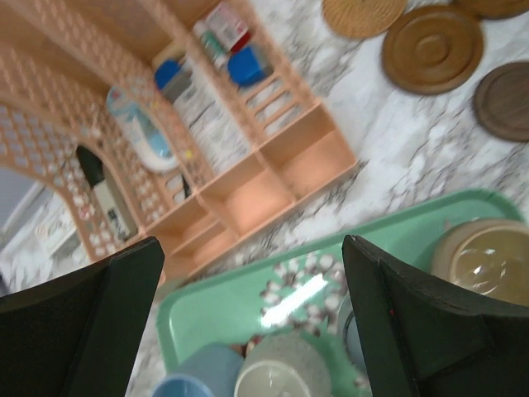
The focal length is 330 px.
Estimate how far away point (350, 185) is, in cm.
39.1
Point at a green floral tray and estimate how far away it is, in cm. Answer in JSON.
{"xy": [291, 289], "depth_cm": 39.4}
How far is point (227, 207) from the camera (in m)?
0.41
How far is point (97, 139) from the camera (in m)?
0.40
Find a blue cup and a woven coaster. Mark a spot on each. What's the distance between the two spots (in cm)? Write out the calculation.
Blue cup: pixel (208, 374), depth ≈ 34.0 cm
Woven coaster: pixel (353, 18), depth ≈ 40.9 cm
Difference across the image ≈ 44.9 cm
Depth difference = 40.9 − 34.0 = 6.9 cm
Straight-line distance = √(difference across the image² + depth difference²) = √(44.9² + 6.9²) = 45.4 cm
